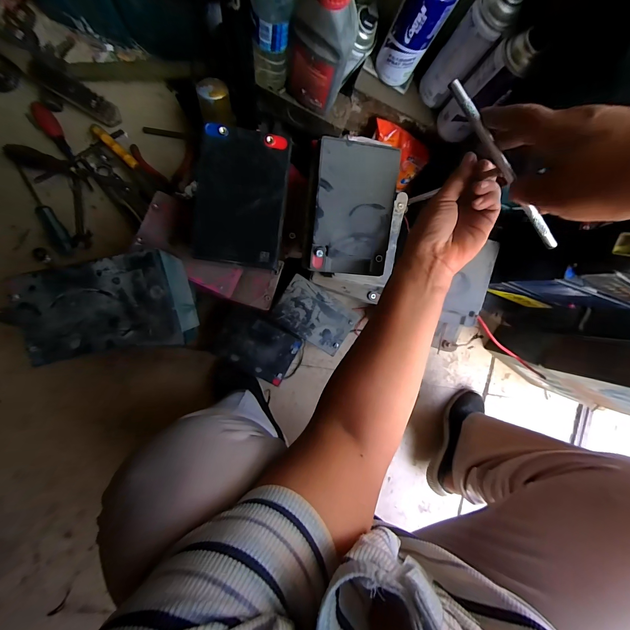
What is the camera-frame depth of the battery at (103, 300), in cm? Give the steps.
Edge pixels: (7, 317), (192, 291)
Real size parallel to the image plane ≈ 22.4 cm
Size in the image = √((192 − 7)² + (317 − 291)²) = 187 px
Focal length ≈ 290 px
Depth = focal length × real size / size in the image = 290 × 22.4 / 187 = 34.7 cm
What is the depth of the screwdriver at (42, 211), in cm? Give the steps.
Edge pixels: (20, 166), (63, 255)
Real size parallel to the image plane ≈ 18.4 cm
Size in the image = √((63 − 20)² + (255 − 166)²) = 99 px
Depth = focal length × real size / size in the image = 290 × 18.4 / 99 = 53.9 cm
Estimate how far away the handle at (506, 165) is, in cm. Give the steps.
Edge pixels: (452, 80), (553, 249)
Real size parallel to the image plane ≈ 18.2 cm
Size in the image = √((553 − 452)² + (249 − 80)²) = 197 px
Depth = focal length × real size / size in the image = 290 × 18.2 / 197 = 26.8 cm
